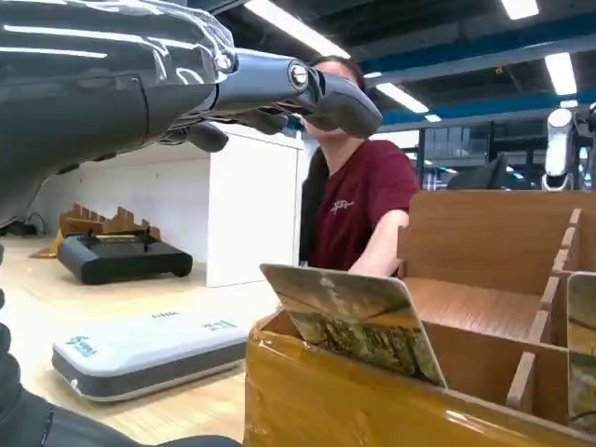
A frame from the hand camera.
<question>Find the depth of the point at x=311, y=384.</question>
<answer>5.7 in.</answer>
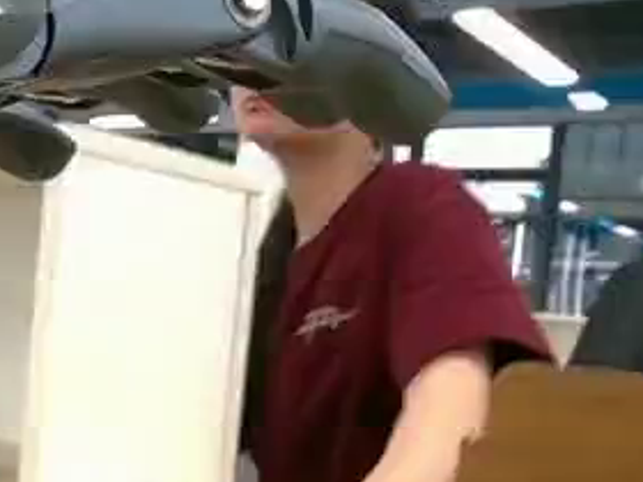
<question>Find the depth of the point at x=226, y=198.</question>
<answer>28.9 in.</answer>
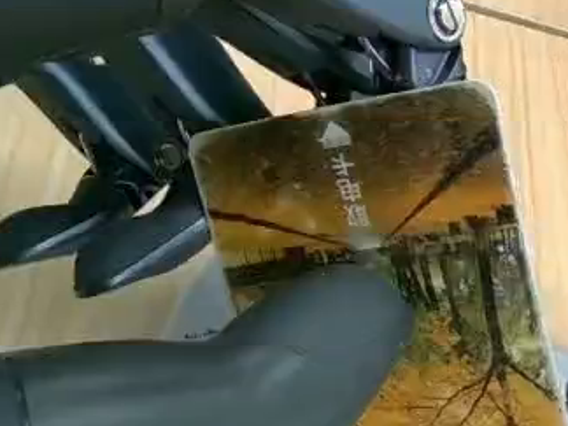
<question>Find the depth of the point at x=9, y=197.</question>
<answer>7.6 in.</answer>
